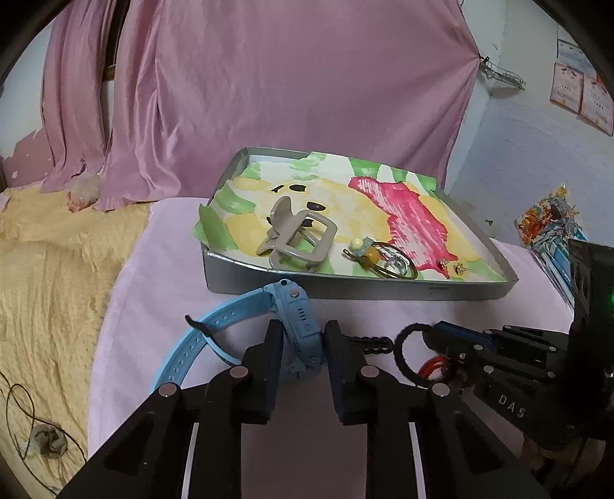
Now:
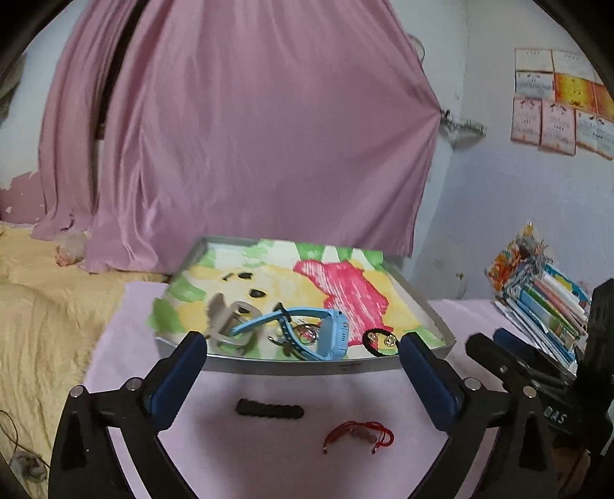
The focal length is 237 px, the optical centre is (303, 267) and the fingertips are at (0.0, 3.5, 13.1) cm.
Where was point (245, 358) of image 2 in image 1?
[325, 275]
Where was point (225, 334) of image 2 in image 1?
[294, 247]
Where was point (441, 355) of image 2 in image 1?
[502, 292]
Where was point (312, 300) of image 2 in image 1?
[375, 218]
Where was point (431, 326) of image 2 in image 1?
[490, 261]
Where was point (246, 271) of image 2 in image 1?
[298, 184]
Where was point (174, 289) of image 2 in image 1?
[219, 198]
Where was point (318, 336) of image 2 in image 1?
[393, 255]
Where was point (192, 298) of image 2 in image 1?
[240, 210]
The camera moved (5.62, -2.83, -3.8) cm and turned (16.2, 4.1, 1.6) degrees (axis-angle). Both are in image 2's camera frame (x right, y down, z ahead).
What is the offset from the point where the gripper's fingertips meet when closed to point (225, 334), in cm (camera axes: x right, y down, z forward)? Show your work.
Same point in image 1: (294, 247)
Lens distortion: too large to triangulate
Depth by eye ≈ 20.3 cm
Right of the camera ≈ -7.2 cm
Down from the camera ≈ 6.2 cm
From the fingertips = (right, down, depth) - fingertips = (-7.2, 6.2, 20.3) - (0.0, 3.5, 13.1) = (-7.2, 2.7, 7.2) cm
Is that point where the fingertips would close? no
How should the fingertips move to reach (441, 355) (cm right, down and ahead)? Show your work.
Same point in image 1: (502, 292)
Lens distortion: too large to triangulate
Depth by eye ≈ 25.0 cm
Right of the camera ≈ 17.6 cm
Down from the camera ≈ 11.2 cm
From the fingertips = (right, down, depth) - fingertips = (17.6, 11.2, 25.0) - (0.0, 3.5, 13.1) = (17.6, 7.7, 11.9) cm
Is that point where the fingertips would close? no
